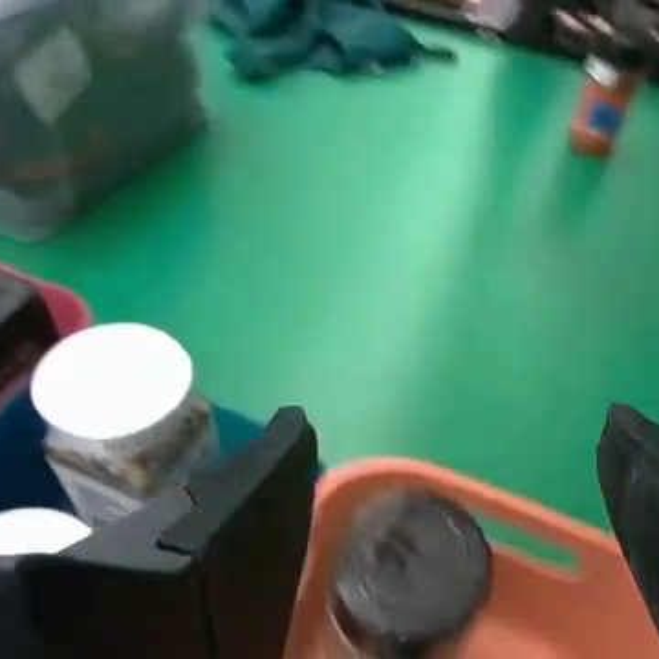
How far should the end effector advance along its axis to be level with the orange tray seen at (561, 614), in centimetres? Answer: 8.2 cm.
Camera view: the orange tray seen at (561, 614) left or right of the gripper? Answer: Right.
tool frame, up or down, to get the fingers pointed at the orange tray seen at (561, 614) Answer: Down.
